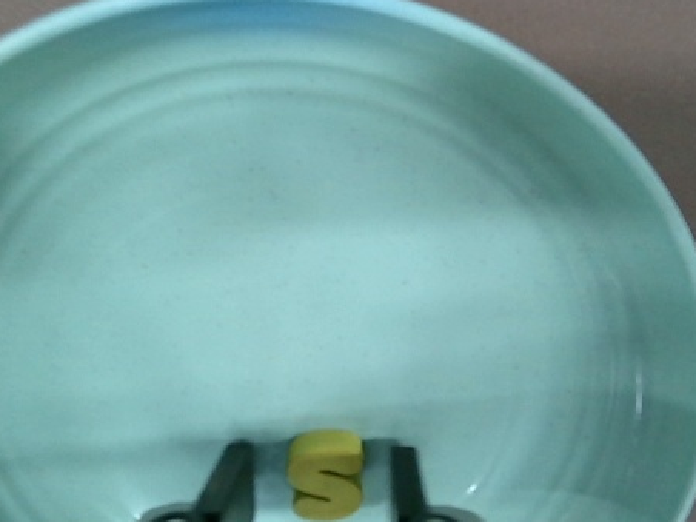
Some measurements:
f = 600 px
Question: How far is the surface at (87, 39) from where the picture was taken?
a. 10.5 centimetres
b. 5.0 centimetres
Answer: a.

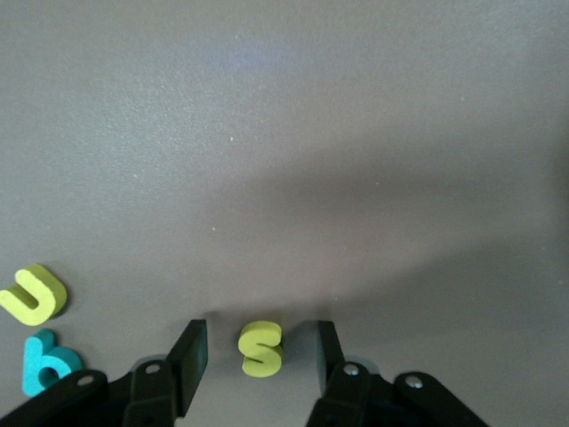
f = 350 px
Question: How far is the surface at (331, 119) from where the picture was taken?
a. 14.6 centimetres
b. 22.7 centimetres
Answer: a.

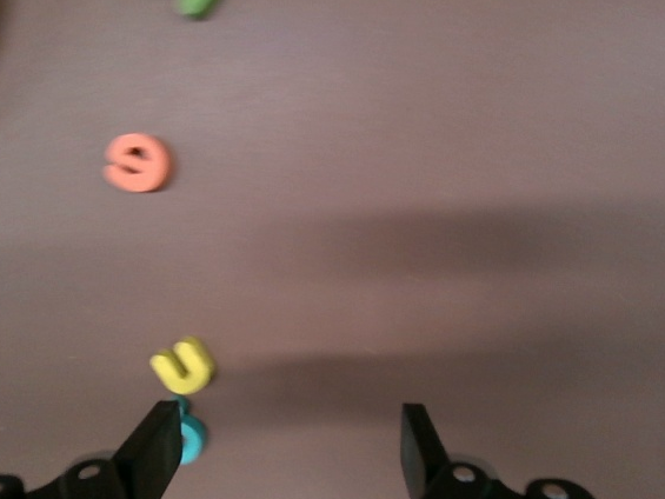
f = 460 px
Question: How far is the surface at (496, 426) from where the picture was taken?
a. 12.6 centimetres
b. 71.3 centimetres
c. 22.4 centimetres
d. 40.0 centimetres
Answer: c.

